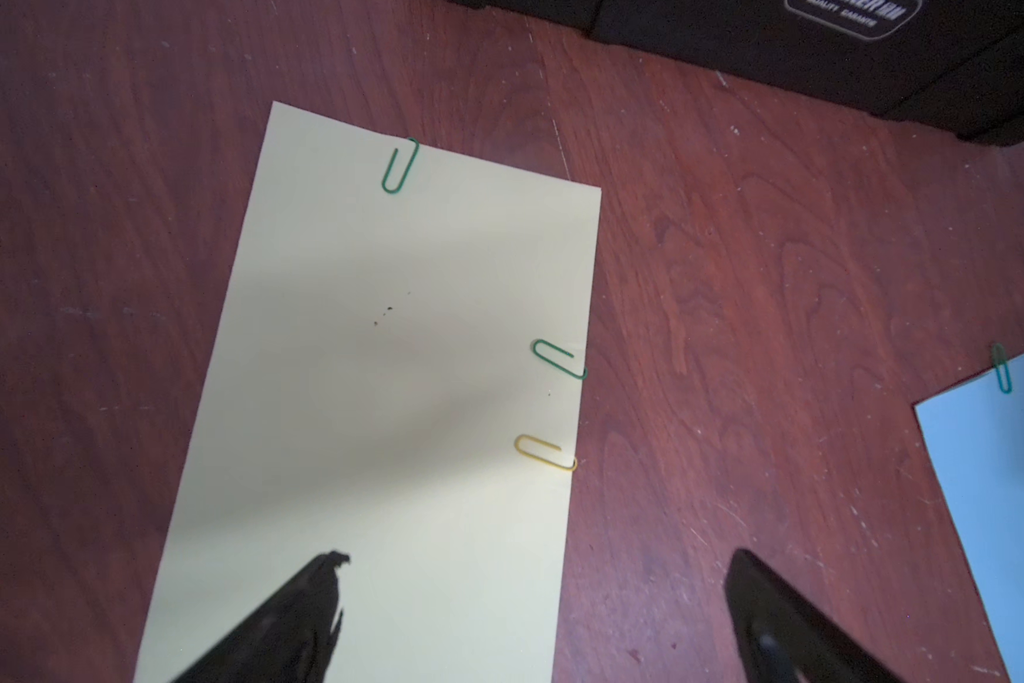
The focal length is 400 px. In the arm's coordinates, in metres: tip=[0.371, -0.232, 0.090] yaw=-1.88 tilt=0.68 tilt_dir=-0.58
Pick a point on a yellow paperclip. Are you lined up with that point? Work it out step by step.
Yellow paperclip: pixel (544, 453)
Going straight down, the gripper lands at: (499, 502)
Gap right in the picture ≈ 0.019 m
Gap up in the picture ≈ 0.019 m
Picture right, in the arm's axes = (cos(yaw), sin(yaw)) = (cos(-1.88), sin(-1.88)) = (-0.304, -0.953)
Picture up, in the arm's axes = (-sin(yaw), cos(yaw)) = (0.953, -0.304)
Move = gap right × picture right + gap up × picture up = 0.019 × (-0.304, -0.953) + 0.019 × (0.953, -0.304) = (0.012, -0.024) m
Goal = tip + move = (0.371, -0.232) + (0.012, -0.024) = (0.383, -0.256) m
Length of the move = √(0.012² + (-0.024)²) = 0.027 m
Lined up (within 0.02 m)? 0.027 ≥ 0.02, so no
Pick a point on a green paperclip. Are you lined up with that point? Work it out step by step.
Green paperclip: pixel (558, 358)
Going straight down, the gripper lands at: (499, 502)
Gap right in the picture ≈ 0.026 m
Gap up in the picture ≈ 0.058 m
Picture right, in the arm's axes = (cos(yaw), sin(yaw)) = (cos(-1.88), sin(-1.88)) = (-0.304, -0.953)
Picture up, in the arm's axes = (-sin(yaw), cos(yaw)) = (0.953, -0.304)
Move = gap right × picture right + gap up × picture up = 0.026 × (-0.304, -0.953) + 0.058 × (0.953, -0.304) = (0.047, -0.042) m
Goal = tip + move = (0.371, -0.232) + (0.047, -0.042) = (0.418, -0.274) m
Length of the move = √(0.047² + (-0.042)²) = 0.063 m
Lined up (within 0.02 m)? 0.063 ≥ 0.02, so no
